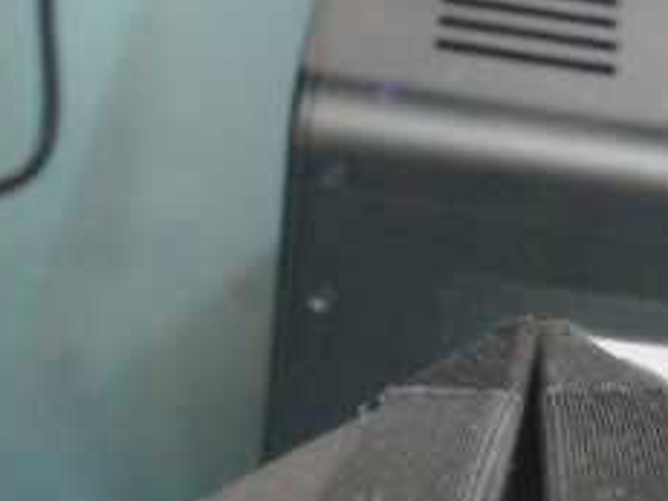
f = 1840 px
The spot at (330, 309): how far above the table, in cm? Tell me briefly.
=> It's 15.3 cm up.
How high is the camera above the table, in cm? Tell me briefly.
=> It's 36.7 cm up.
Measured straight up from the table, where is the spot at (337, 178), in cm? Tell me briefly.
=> Its height is 18.1 cm.
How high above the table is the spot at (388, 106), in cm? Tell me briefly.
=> It's 19.2 cm up.
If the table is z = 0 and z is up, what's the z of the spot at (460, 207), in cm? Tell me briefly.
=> Its height is 17.8 cm.
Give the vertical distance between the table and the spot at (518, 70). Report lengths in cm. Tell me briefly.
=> It's 19.4 cm up.
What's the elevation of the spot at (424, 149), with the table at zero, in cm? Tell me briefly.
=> Its height is 18.7 cm.
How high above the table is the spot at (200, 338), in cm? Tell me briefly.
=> Its height is 0.0 cm.
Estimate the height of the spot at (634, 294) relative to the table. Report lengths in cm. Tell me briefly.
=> Its height is 16.5 cm.
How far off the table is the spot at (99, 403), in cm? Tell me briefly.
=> It's 0.0 cm up.
